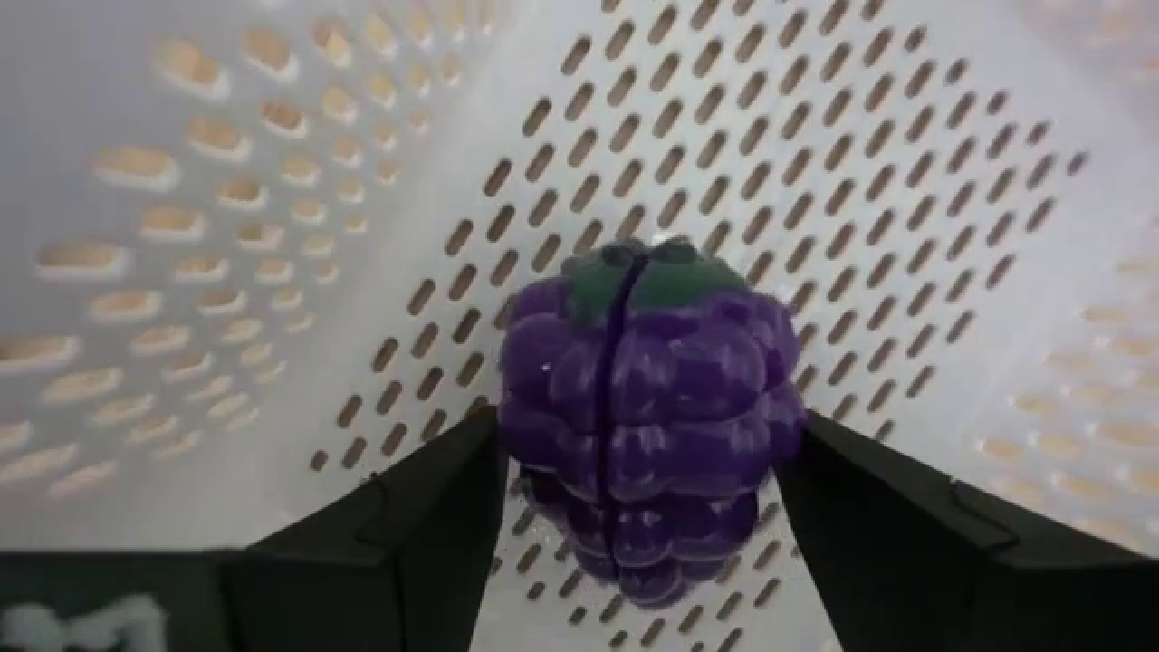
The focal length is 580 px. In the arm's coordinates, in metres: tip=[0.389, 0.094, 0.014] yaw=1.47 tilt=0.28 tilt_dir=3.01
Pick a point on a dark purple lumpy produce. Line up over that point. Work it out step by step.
Dark purple lumpy produce: pixel (643, 426)
Going straight down, the gripper lands at: (637, 427)
Gap right in the image ≈ -0.003 m
Gap up in the image ≈ 0.008 m
Image right, in the arm's axes = (cos(yaw), sin(yaw)) = (cos(1.47), sin(1.47)) = (0.101, 0.995)
Image up, in the arm's axes = (-sin(yaw), cos(yaw)) = (-0.995, 0.101)
Move = gap right × image right + gap up × image up = -0.003 × (0.101, 0.995) + 0.008 × (-0.995, 0.101) = (-0.008, -0.002) m
New position = tip + move = (0.389, 0.094) + (-0.008, -0.002) = (0.381, 0.092) m
Distance to move = √((-0.008)² + (-0.002)²) = 0.008 m
Lined up already (within 0.02 m)? 0.008 < 0.02, so yes
